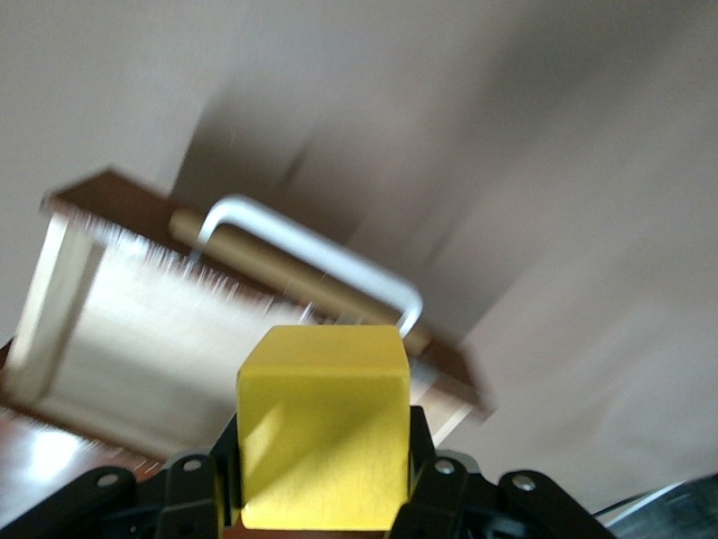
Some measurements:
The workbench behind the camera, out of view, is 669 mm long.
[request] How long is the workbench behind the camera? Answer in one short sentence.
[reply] The workbench is 669 mm long.
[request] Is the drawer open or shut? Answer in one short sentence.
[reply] The drawer is open.
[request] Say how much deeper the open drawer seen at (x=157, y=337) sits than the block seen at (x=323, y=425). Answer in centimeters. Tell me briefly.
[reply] 24.2 centimetres, approximately.
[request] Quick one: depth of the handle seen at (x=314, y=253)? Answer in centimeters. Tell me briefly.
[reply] It's 28.8 centimetres away.
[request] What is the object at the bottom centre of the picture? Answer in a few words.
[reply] A yellow block
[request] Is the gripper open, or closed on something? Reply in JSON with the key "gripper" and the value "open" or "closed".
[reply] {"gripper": "closed"}
